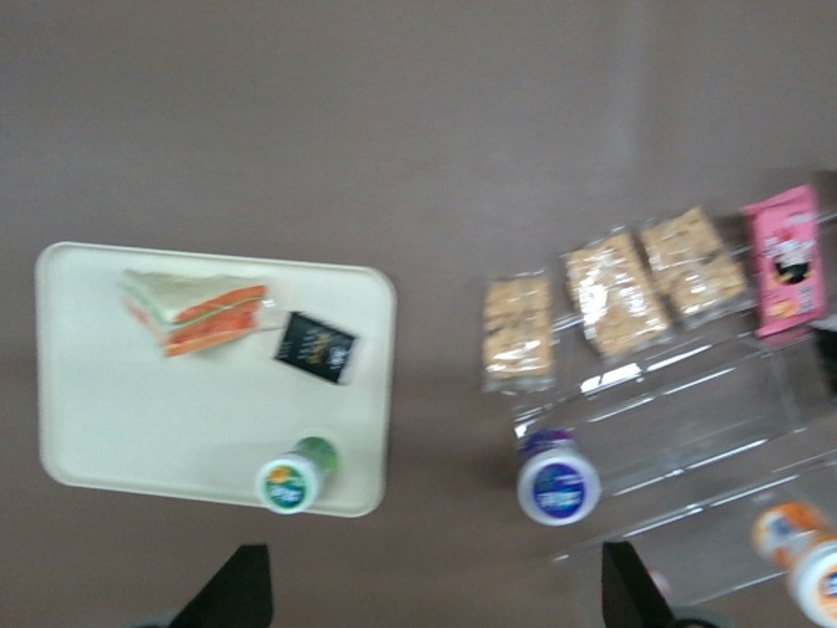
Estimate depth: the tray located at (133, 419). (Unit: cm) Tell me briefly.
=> Somewhere near 61.5 centimetres.
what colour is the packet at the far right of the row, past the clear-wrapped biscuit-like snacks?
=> It's mostly pink.
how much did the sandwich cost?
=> Can't tell from the photo, as no price is visible on the sandwich.
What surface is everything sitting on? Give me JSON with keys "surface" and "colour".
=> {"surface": "plain, smooth flat surface", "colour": "greyish brown"}
